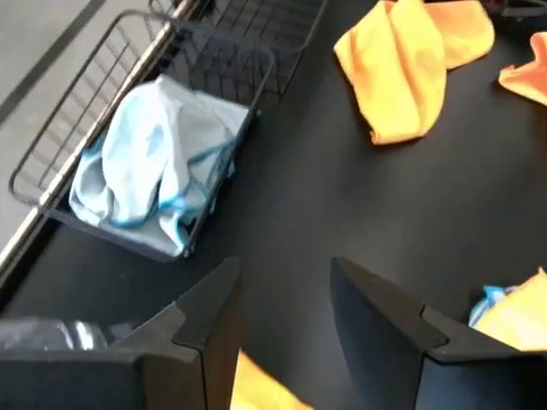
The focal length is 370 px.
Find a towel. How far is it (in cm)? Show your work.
Location: (148, 172)
Edge pixels: (121, 236), (184, 88)
Size in the image = sqrt((184 - 121)**2 + (236 - 88)**2) = 161 px
Real size ~ 20.4 cm
Depth = focal length * real size / size in the image = 370 * 20.4 / 161 = 46.9 cm
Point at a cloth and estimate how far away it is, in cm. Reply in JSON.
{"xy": [414, 39], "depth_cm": 54.1}
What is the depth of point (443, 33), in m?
0.57
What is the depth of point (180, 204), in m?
0.45
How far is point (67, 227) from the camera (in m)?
0.52
